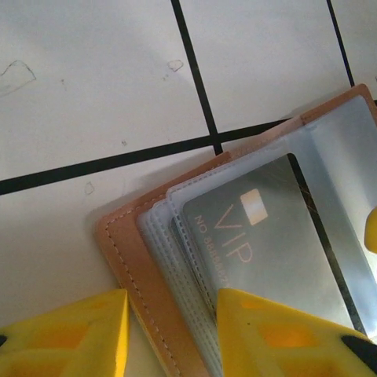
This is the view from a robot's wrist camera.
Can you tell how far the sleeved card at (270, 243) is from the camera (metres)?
0.113 metres
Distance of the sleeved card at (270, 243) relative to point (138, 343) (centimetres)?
5.6 centimetres
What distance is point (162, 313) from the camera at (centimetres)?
9.6 centimetres
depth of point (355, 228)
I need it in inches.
5.5 inches
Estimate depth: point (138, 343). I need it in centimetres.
9.4 centimetres
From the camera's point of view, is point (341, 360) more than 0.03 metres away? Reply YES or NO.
YES
